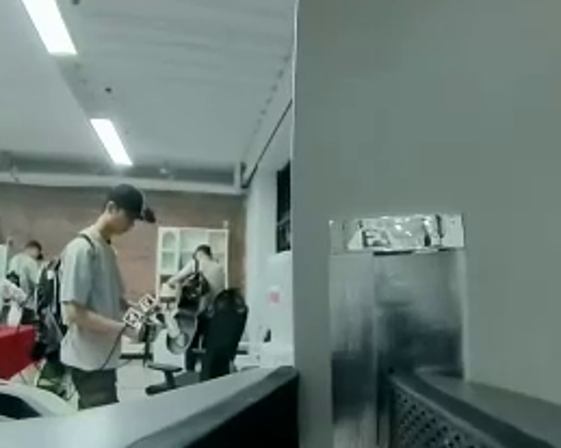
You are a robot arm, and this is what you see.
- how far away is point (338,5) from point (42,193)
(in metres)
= 5.89
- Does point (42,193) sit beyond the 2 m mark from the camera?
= Yes.
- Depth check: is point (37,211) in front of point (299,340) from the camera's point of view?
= No.
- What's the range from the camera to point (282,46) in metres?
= 2.32
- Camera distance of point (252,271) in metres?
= 4.29
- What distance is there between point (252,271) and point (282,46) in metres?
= 2.81
